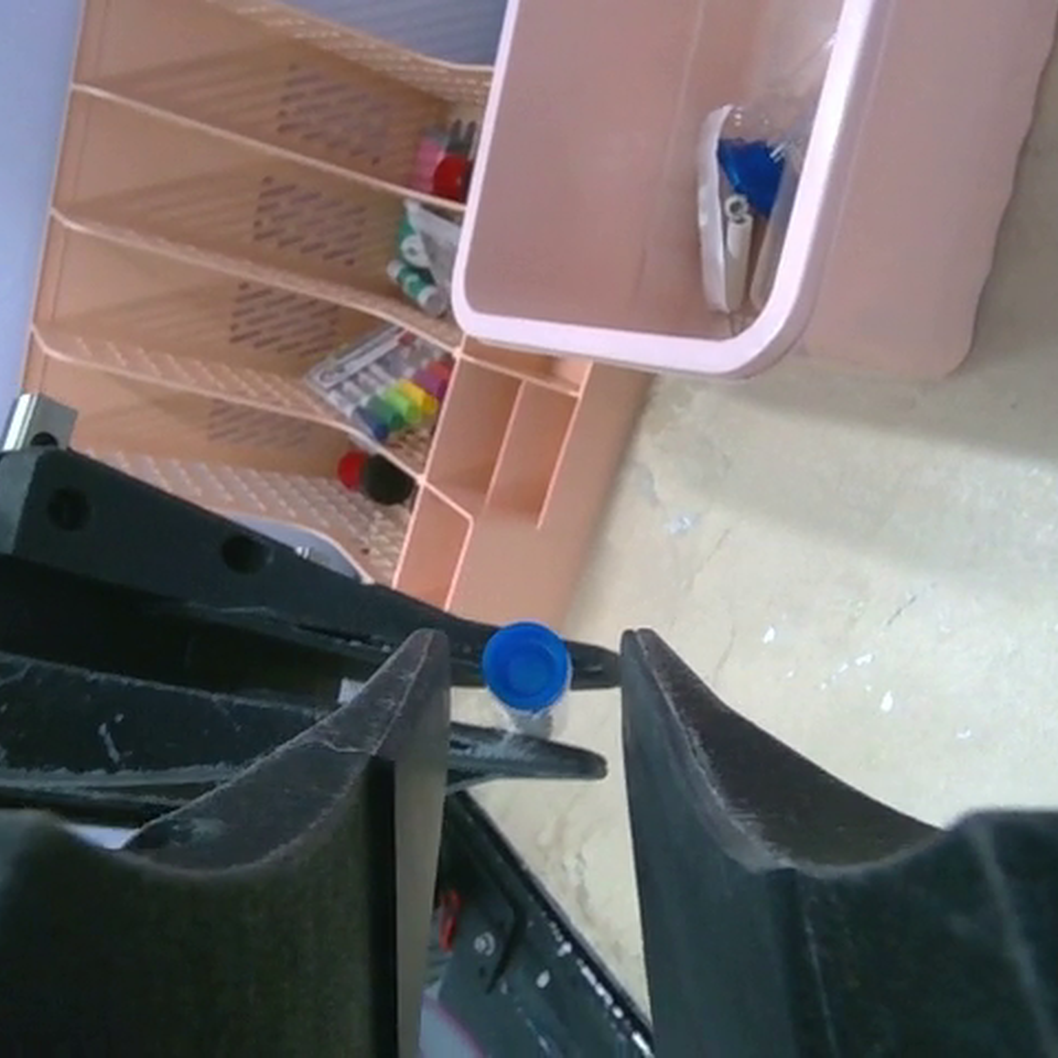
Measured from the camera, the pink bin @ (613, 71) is 47.0 cm away.
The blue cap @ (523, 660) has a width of 1.3 cm.
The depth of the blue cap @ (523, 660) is 14.3 cm.
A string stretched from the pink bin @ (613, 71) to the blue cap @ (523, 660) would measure 41.3 cm.
